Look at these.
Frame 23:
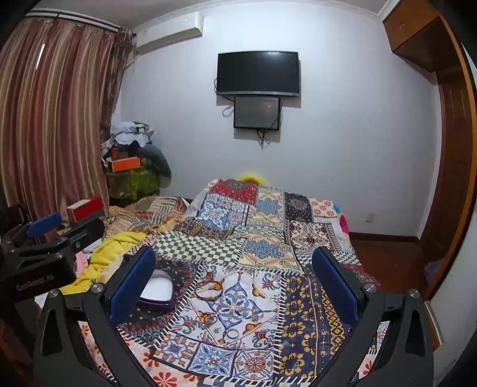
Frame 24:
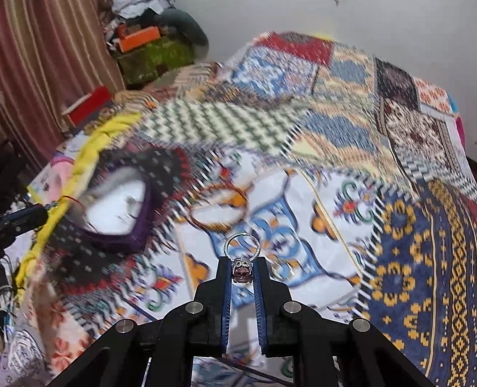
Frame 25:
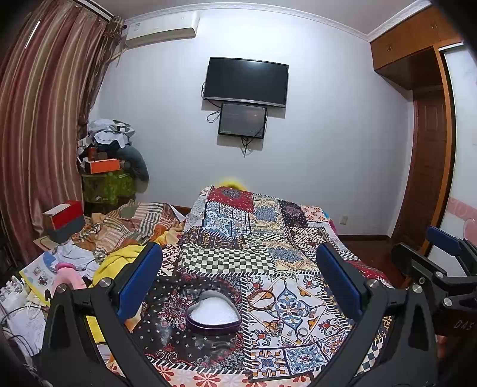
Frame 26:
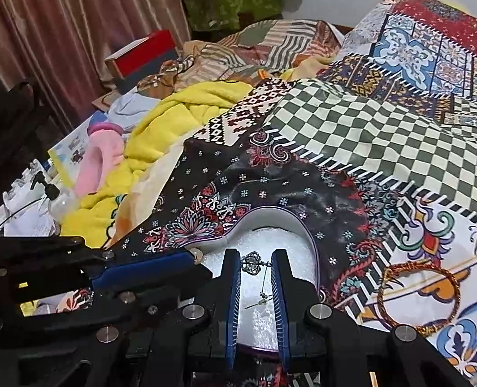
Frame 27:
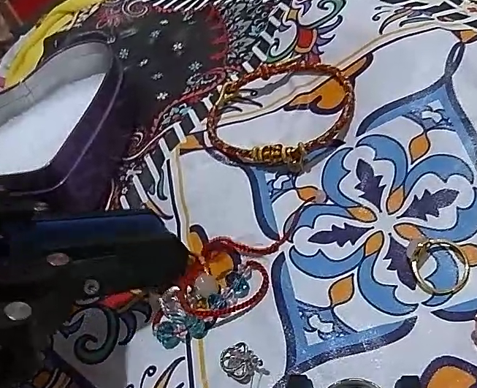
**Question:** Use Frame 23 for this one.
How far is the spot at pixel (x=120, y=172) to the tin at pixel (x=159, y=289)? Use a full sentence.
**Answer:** A string stretched from the spot at pixel (x=120, y=172) to the tin at pixel (x=159, y=289) would measure 61.4 inches.

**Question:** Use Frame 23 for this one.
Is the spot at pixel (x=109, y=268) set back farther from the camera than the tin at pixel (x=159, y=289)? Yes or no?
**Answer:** yes

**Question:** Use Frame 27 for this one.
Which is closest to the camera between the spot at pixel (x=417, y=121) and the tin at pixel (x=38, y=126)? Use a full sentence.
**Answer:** Of the spot at pixel (x=417, y=121) and the tin at pixel (x=38, y=126), nearest the camera position is the spot at pixel (x=417, y=121).

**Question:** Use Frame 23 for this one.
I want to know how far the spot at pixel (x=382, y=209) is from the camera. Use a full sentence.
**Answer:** The camera's distance to the spot at pixel (x=382, y=209) comes out to 56.1 inches.

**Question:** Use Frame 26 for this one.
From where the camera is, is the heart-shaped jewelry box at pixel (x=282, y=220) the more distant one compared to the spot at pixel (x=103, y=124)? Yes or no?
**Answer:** no

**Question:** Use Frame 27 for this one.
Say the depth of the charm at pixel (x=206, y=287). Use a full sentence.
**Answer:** The camera sees the charm at pixel (x=206, y=287) at a depth of 6.0 inches.

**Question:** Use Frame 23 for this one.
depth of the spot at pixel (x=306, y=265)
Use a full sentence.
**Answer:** The camera's distance to the spot at pixel (x=306, y=265) comes out to 18.6 inches.

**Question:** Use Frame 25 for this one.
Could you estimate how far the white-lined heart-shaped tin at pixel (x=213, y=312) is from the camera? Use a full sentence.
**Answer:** From the lens, the white-lined heart-shaped tin at pixel (x=213, y=312) is about 11.6 inches away.

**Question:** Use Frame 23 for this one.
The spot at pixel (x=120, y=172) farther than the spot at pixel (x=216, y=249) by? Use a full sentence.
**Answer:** Relative to the camera, the spot at pixel (x=120, y=172) is deeper than the spot at pixel (x=216, y=249) by 40.8 inches.

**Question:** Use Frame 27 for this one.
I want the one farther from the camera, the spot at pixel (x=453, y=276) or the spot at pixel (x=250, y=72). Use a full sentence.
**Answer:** Comparing the spot at pixel (x=453, y=276) with the spot at pixel (x=250, y=72), the object at greater depth is the spot at pixel (x=250, y=72).

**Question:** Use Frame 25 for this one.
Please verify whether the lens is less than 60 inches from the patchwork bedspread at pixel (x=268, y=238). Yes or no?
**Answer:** yes

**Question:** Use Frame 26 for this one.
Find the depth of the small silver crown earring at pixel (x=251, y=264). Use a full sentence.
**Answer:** The distance from the camera to the small silver crown earring at pixel (x=251, y=264) is 7.2 inches.

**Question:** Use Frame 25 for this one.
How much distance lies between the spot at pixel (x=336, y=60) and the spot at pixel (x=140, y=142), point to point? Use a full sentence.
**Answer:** The 3D distance between the spot at pixel (x=336, y=60) and the spot at pixel (x=140, y=142) comes to 89.0 inches.

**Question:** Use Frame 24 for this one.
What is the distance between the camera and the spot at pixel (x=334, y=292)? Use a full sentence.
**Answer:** The spot at pixel (x=334, y=292) lies at roughly 6.5 inches from the camera.

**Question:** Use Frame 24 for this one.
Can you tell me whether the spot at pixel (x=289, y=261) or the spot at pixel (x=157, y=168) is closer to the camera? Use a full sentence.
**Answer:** Comparing how far the spot at pixel (x=289, y=261) and the spot at pixel (x=157, y=168) are from the camera, the nearer is the spot at pixel (x=289, y=261).

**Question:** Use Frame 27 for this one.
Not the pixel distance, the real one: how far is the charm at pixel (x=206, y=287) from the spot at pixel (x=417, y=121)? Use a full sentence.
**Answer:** The charm at pixel (x=206, y=287) and the spot at pixel (x=417, y=121) are 3.8 inches apart.

